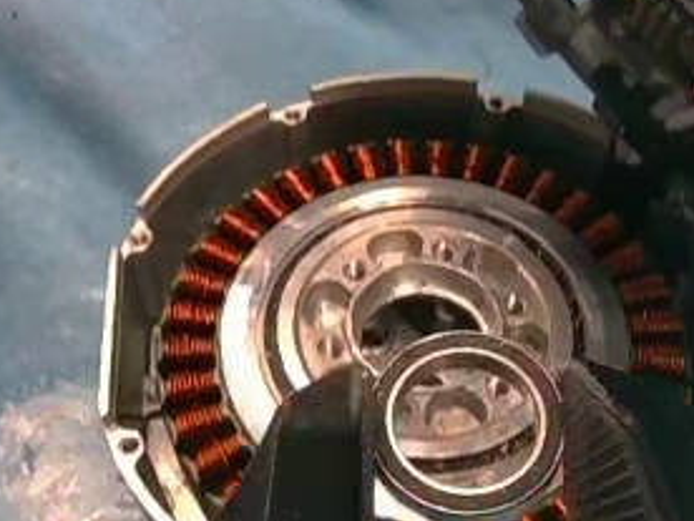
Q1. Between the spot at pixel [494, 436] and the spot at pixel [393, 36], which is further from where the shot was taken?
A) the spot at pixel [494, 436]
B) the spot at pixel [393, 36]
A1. B

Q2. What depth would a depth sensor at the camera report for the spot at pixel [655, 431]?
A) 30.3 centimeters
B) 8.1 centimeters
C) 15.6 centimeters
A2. B

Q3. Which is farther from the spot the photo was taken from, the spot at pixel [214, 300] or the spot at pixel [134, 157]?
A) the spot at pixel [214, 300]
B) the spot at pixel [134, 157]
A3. B

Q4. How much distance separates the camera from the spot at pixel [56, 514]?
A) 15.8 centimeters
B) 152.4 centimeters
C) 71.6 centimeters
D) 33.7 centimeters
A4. A

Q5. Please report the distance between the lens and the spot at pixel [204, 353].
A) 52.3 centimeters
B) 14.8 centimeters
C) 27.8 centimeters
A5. B

